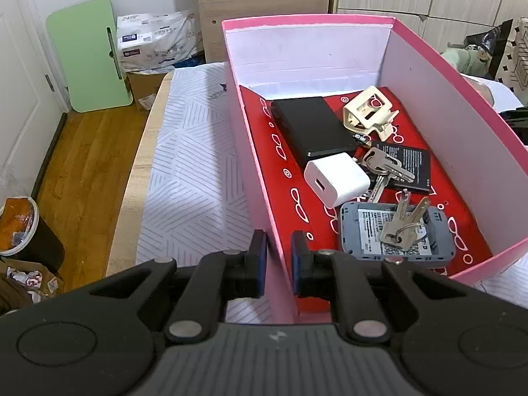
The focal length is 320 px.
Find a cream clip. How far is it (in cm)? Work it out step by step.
Pixel: (368, 111)
Edge pixels: (352, 97), (389, 137)
Size in pixels = √((389 − 352)² + (137 − 97)²) = 54 px
Real size ≈ 5.9 cm
Depth = focal length × real size / size in pixels = 320 × 5.9 / 54 = 35.0 cm
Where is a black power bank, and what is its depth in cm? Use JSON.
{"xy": [313, 130], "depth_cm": 30.0}
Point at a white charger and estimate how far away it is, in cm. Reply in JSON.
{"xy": [337, 180], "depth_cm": 25.3}
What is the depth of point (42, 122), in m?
1.23
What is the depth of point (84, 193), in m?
1.14
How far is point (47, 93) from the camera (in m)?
1.27
